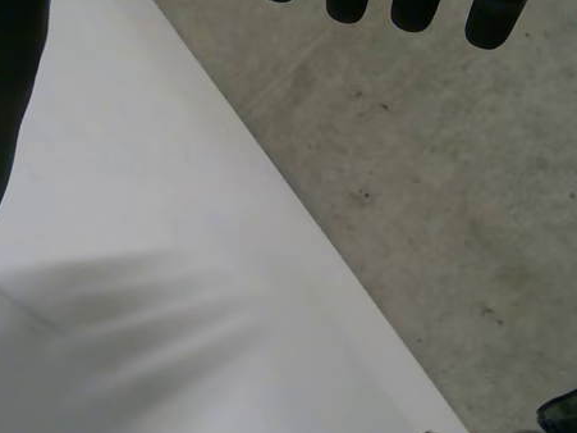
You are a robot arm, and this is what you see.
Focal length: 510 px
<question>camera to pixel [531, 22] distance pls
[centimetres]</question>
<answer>60.1 cm</answer>
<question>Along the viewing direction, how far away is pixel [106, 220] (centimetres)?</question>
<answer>30.4 cm</answer>
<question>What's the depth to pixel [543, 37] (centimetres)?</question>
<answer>59.7 cm</answer>
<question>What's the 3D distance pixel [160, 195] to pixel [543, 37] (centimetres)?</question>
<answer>49.0 cm</answer>
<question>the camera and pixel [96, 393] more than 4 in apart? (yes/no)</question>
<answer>yes</answer>
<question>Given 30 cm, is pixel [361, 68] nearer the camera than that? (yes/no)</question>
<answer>no</answer>
